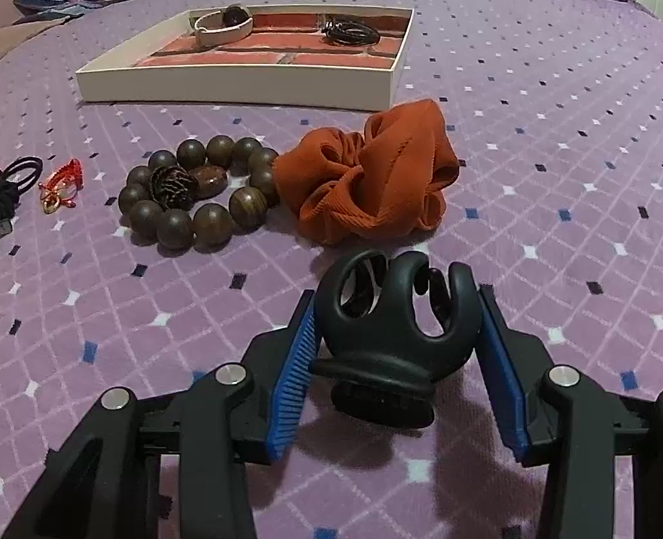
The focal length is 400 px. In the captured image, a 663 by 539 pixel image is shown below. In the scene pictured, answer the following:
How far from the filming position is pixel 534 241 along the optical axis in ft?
0.578

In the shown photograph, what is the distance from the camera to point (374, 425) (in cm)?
12.5

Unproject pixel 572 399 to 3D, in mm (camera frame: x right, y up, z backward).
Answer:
(44, -27, -63)

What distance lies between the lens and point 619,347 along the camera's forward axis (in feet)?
0.419

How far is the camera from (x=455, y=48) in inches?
15.22

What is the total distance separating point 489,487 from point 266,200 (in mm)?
160

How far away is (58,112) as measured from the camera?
33.8 centimetres

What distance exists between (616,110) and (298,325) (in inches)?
13.76

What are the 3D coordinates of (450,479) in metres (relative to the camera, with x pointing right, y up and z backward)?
(0.033, -0.067, -0.108)

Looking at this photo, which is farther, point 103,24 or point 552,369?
point 103,24

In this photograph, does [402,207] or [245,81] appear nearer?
[402,207]

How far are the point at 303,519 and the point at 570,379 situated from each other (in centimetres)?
8.7

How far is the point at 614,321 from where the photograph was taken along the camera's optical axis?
136 mm

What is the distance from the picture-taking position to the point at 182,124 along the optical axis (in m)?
0.283

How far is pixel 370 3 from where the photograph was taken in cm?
54.8

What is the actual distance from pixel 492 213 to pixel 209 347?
14.9cm

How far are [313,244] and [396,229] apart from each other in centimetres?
5.3

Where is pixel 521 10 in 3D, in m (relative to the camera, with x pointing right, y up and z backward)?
(0.334, 0.463, -0.550)

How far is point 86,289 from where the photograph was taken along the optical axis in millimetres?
170

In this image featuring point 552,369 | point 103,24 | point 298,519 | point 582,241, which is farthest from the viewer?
point 103,24

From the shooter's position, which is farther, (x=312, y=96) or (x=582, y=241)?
(x=312, y=96)

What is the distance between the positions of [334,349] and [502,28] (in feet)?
1.805

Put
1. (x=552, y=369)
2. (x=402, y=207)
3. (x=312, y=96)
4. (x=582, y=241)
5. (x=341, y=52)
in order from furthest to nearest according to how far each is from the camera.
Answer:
(x=341, y=52)
(x=312, y=96)
(x=582, y=241)
(x=402, y=207)
(x=552, y=369)
